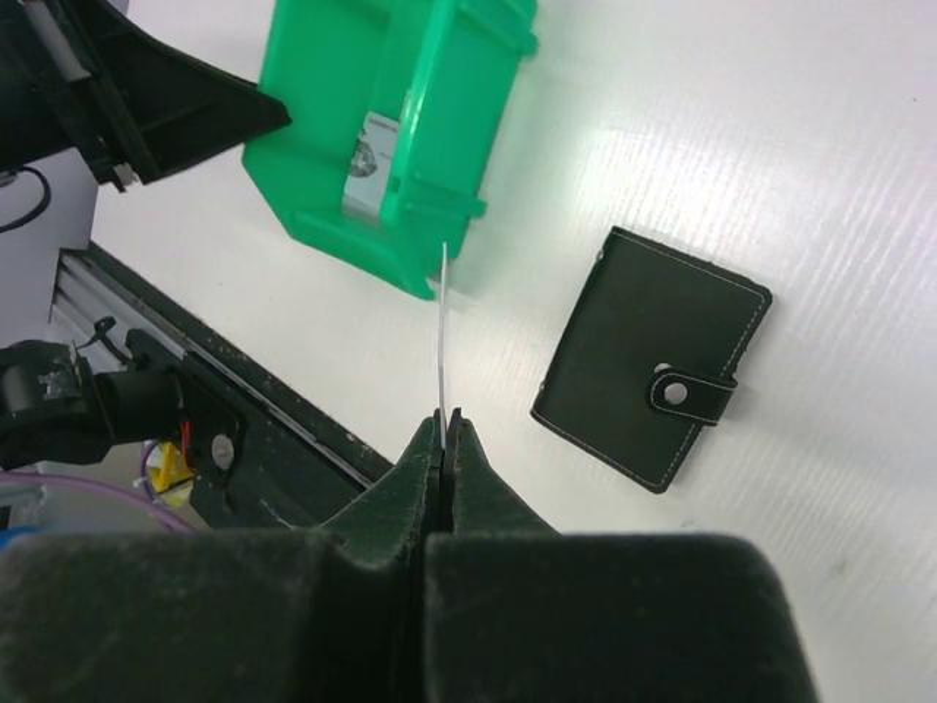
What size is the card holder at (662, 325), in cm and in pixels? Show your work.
Physical span ≈ 10.3 cm
Opposite edges: (605, 460), (695, 258)
Span in the image = √((695 - 605)² + (460 - 258)²) = 221 px
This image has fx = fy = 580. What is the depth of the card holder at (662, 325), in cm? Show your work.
Distance = focal length · physical span / span in the image = 580 · 10.3 / 221 = 27.0 cm
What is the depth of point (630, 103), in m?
0.279
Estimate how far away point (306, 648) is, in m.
0.035
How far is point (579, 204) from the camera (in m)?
0.296
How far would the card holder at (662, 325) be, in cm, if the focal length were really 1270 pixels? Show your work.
Distance = focal length · physical span / span in the image = 1270 · 10.3 / 221 = 59.2 cm
